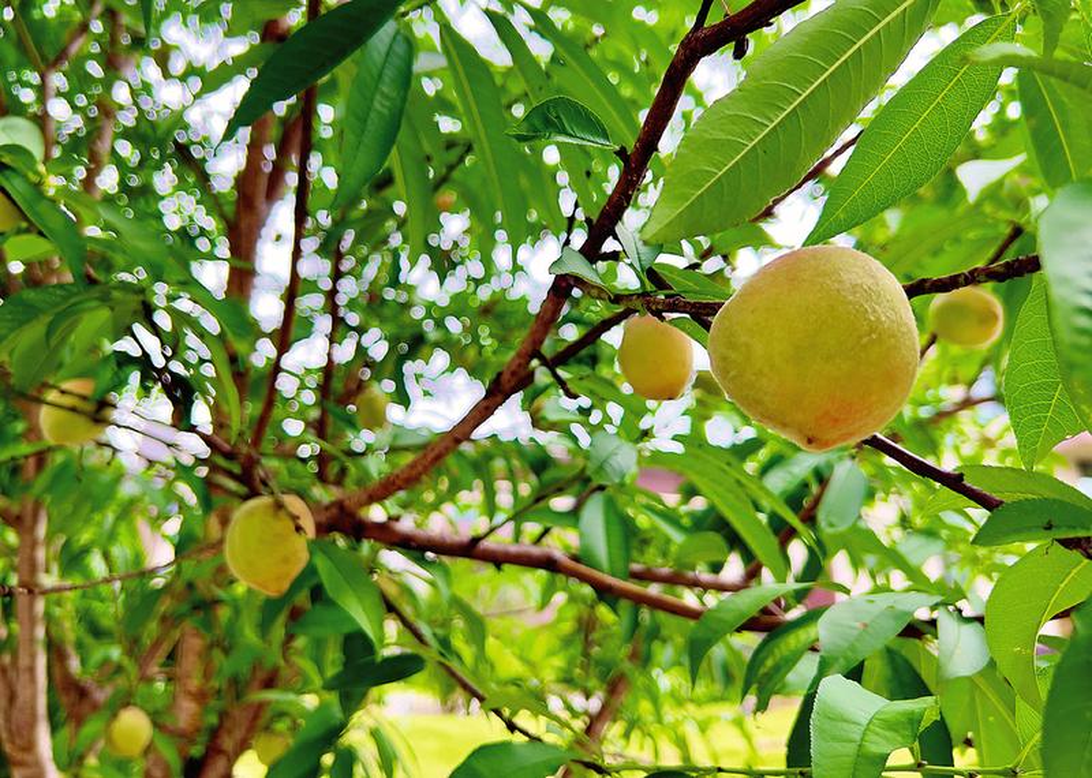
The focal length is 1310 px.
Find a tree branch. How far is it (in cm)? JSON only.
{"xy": [523, 561], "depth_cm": 63.6}
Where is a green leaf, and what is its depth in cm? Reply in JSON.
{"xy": [913, 131], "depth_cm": 32.1}
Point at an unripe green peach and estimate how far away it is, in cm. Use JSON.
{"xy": [818, 347], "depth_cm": 32.4}
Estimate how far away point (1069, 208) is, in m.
0.237
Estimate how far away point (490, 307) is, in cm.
89.3
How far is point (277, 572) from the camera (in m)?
0.564
